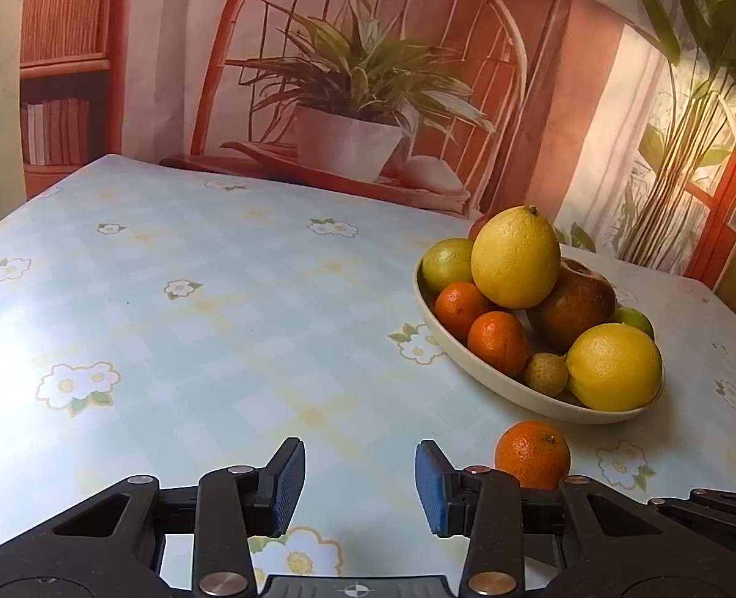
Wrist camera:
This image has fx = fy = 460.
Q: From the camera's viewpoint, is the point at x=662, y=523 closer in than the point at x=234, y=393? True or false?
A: true
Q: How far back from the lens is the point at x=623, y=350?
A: 238 mm
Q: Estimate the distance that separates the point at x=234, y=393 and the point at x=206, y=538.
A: 158 mm
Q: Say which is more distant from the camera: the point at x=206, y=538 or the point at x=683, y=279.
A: the point at x=683, y=279
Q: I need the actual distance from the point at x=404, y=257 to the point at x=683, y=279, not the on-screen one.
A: 480 mm
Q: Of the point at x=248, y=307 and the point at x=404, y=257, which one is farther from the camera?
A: the point at x=404, y=257
